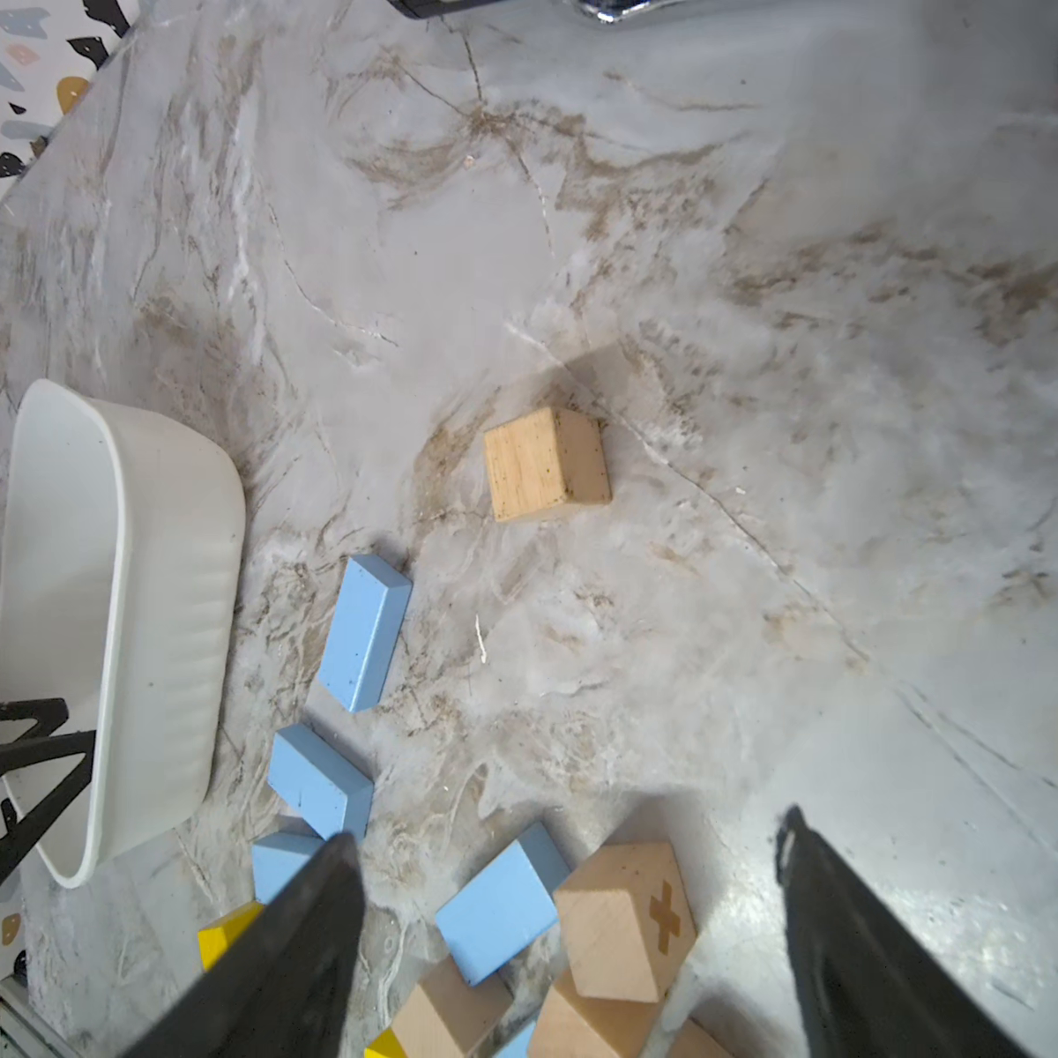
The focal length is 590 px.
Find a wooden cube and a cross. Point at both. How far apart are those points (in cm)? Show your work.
Wooden cube: pixel (548, 475), depth: about 18.7 cm
Cross: pixel (660, 912), depth: about 18.1 cm
Gap across the image: about 13.0 cm
Depth gap = 18.7 - 18.1 = 0.6 cm
Straight-line distance = sqrt(gap across the image^2 + depth gap^2) = sqrt(13.0^2 + 0.6^2) = 13.0 cm
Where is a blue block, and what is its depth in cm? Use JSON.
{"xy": [502, 912], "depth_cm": 22.0}
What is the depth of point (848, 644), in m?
0.168
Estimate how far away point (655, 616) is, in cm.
20.0
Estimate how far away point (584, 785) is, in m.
0.217
